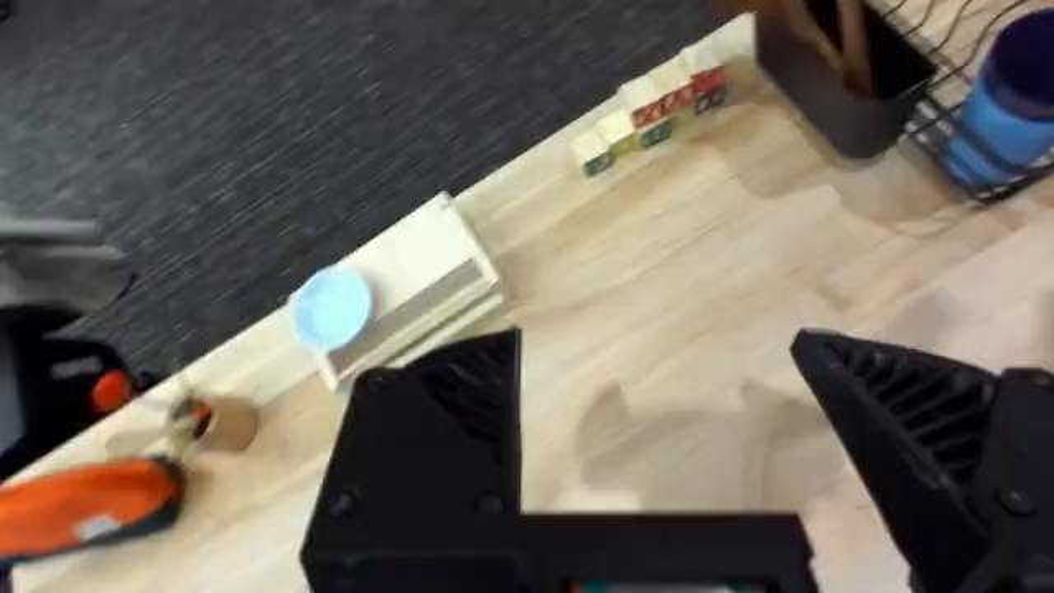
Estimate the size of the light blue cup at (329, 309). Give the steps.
Real size ~ 8.0 cm
Opposite edges: (299, 340), (362, 277)
Size in the image = sqrt((362 - 299)**2 + (340 - 277)**2) = 89 px
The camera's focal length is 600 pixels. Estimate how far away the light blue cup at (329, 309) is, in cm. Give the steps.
Depth = focal length * real size / size in the image = 600 * 8.0 / 89 = 53.9 cm
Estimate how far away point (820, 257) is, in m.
0.514
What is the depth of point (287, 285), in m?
1.715
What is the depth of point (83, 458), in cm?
64.7
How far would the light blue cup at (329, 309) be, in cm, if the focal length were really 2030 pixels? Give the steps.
Depth = focal length * real size / size in the image = 2030 * 8.0 / 89 = 182.5 cm
